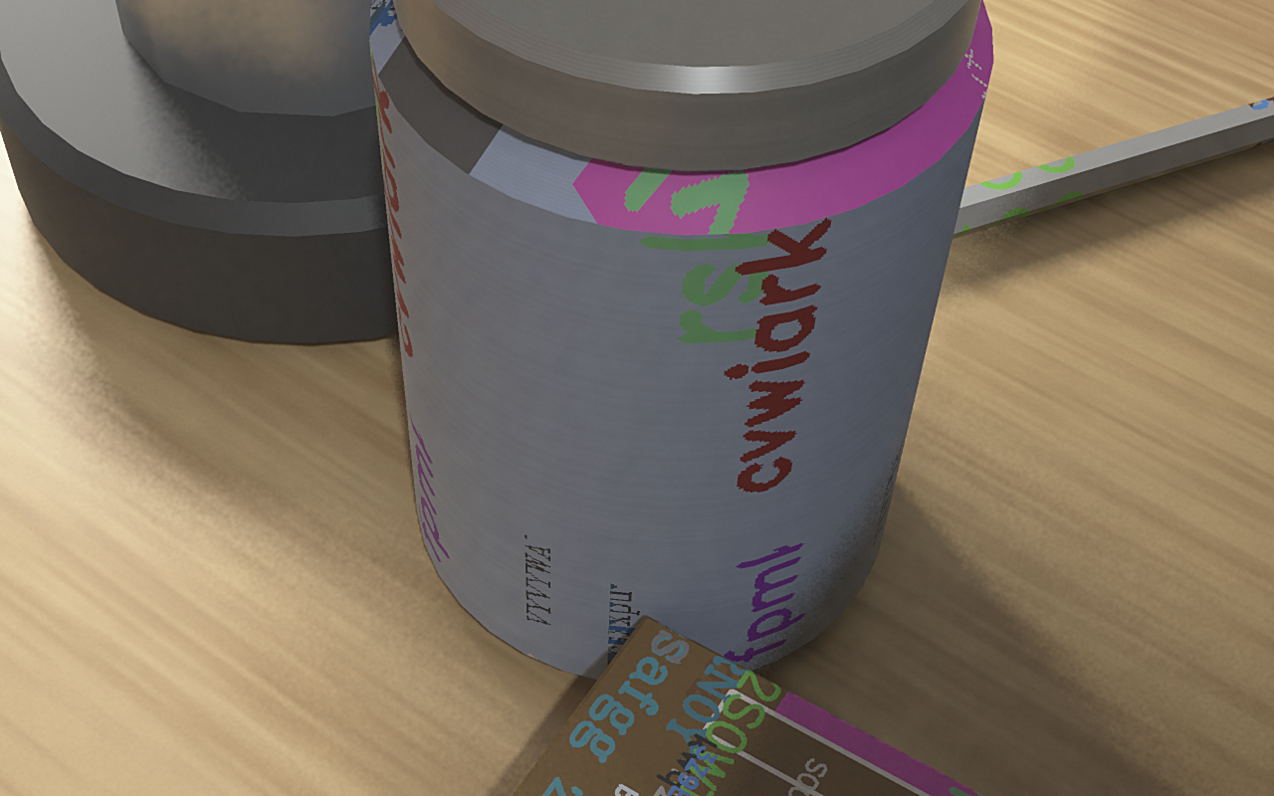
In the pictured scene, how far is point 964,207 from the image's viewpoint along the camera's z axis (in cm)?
34.6

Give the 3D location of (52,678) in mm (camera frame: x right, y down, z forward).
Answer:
(-93, 44, 281)

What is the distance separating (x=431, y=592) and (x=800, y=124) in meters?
0.127

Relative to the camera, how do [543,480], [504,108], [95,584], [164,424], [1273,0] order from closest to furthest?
[504,108], [543,480], [95,584], [164,424], [1273,0]

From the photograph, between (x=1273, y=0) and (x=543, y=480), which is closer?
(x=543, y=480)

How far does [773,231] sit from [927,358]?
13.4 centimetres

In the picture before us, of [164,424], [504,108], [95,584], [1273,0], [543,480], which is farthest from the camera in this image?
[1273,0]

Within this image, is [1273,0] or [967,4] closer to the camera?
[967,4]

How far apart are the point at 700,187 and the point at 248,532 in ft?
0.431

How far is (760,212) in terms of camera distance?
203 mm

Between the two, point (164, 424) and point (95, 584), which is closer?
point (95, 584)

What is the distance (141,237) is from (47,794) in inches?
3.85

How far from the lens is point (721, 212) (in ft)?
0.664

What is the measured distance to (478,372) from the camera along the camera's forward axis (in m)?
0.235

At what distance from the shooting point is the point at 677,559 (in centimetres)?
25.1

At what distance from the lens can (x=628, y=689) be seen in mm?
250

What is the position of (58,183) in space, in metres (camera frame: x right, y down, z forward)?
(-0.102, -0.038, 0.314)

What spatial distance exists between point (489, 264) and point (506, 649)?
0.298 ft

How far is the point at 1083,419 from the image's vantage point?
323 mm

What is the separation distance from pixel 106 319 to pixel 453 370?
0.118 m

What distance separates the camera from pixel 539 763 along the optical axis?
242mm

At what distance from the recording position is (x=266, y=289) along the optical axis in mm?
313

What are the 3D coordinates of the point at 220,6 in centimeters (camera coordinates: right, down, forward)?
(-7.0, -6.6, 30.0)
